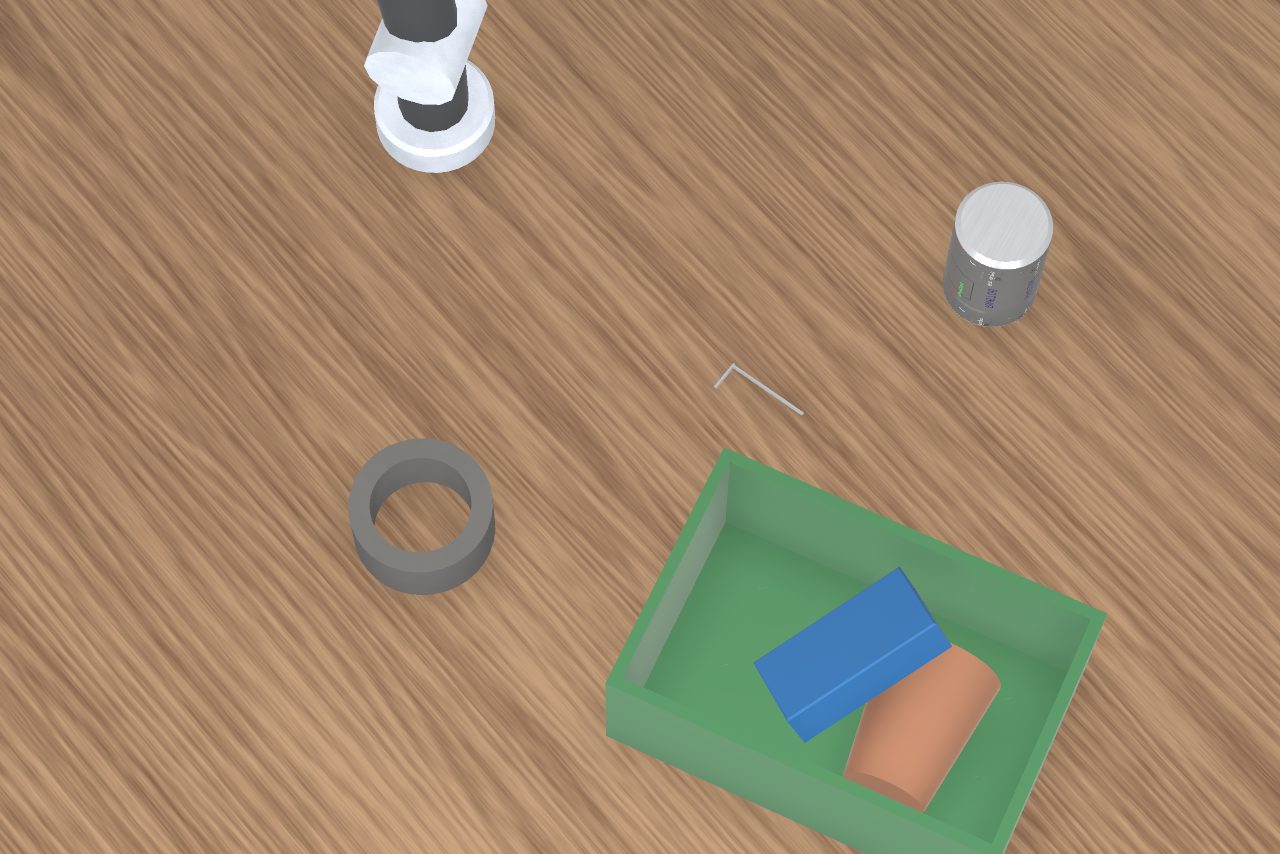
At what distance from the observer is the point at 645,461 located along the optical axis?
7.947 feet

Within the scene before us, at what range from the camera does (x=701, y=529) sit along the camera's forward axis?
7.530 feet

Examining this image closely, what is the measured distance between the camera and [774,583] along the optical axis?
93.69 inches

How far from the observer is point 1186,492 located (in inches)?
95.03

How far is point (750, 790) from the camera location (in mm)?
2292

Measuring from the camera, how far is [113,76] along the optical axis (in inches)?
100.56

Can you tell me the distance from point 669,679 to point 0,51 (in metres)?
0.761

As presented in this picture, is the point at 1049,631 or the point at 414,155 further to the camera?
the point at 414,155

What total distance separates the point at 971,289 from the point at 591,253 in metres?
0.303

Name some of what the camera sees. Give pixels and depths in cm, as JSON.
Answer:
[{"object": "block", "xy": [852, 655], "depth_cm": 224.4}, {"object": "cup", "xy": [921, 727], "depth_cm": 225.0}]

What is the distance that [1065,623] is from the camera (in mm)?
2273

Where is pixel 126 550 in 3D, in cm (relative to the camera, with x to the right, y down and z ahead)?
(-38.8, 9.3, 239.2)

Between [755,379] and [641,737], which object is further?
[755,379]

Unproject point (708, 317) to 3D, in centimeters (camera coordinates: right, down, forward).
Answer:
(5.4, -8.6, 247.1)

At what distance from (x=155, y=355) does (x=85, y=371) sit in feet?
0.181

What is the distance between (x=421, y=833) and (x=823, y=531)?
36.8cm

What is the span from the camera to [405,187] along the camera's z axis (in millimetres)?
2515
